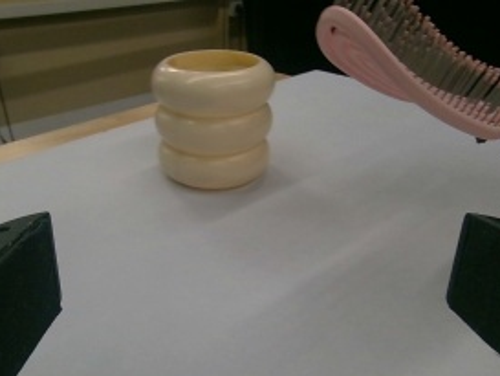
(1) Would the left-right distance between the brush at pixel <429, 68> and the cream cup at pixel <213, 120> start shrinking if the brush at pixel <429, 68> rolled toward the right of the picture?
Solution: No
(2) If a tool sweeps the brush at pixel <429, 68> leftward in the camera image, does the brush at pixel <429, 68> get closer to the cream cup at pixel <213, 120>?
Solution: Yes
